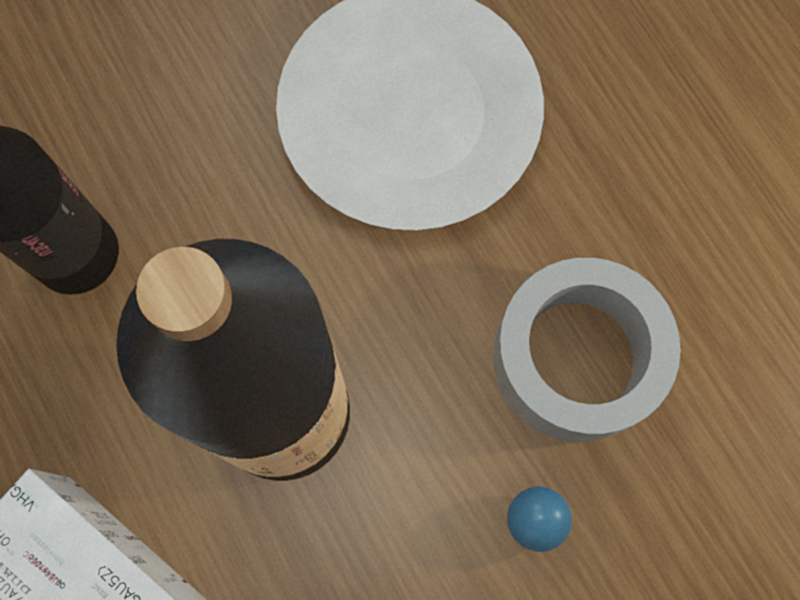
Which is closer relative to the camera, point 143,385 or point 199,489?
point 143,385

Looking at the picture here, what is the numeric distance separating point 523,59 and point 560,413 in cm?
25.8

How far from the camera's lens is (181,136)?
68.0 centimetres

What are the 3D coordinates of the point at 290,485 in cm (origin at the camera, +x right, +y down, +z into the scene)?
(-7.1, 12.0, 61.9)

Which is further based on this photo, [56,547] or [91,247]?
[91,247]

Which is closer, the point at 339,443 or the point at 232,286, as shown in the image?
the point at 232,286

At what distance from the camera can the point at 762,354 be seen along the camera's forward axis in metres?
0.642

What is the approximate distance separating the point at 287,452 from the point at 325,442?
0.211 feet

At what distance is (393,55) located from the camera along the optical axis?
2.271 ft

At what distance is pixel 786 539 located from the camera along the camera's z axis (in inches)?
24.10

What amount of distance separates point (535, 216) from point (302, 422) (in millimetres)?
290

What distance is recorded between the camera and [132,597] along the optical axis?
1.741 ft

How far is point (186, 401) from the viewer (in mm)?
376

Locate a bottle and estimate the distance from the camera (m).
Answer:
(235, 357), 0.361 m

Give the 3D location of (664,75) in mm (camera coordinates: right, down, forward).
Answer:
(191, -162, 693)

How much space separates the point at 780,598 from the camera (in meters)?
0.603

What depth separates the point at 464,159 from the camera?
2.204ft

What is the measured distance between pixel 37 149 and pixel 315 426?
0.714ft
